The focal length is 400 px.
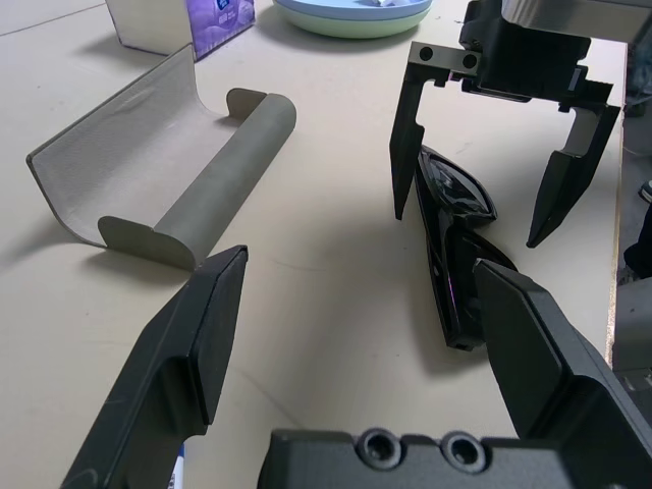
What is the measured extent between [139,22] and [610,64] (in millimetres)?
492

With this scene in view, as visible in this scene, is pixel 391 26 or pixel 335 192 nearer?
pixel 335 192

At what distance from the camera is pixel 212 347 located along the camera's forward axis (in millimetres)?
93

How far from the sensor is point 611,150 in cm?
32.6

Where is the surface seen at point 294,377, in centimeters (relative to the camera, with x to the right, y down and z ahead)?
(-1.4, 6.1, 18.5)

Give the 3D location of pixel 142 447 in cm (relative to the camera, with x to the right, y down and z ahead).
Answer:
(-3.2, 3.5, 6.9)

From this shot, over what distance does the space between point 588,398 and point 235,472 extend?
13.3 centimetres

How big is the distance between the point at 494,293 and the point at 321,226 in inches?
5.91

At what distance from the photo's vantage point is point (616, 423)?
7.0cm

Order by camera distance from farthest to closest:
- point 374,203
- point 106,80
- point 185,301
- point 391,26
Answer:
point 391,26
point 106,80
point 374,203
point 185,301

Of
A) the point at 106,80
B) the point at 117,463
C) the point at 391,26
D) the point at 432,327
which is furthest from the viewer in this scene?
the point at 391,26

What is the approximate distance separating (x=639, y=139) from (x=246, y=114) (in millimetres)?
1841

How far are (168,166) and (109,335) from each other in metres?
0.13

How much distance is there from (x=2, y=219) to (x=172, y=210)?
118mm

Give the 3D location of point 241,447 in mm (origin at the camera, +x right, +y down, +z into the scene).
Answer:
(-34, 83, 164)

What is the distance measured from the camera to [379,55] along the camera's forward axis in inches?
17.09

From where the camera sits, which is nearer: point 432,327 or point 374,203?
point 432,327

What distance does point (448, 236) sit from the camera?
0.23 metres

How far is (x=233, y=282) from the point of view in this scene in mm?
115

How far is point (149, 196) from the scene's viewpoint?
25.9cm

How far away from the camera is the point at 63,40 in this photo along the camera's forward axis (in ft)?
1.38

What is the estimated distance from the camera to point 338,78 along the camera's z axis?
39.1 cm
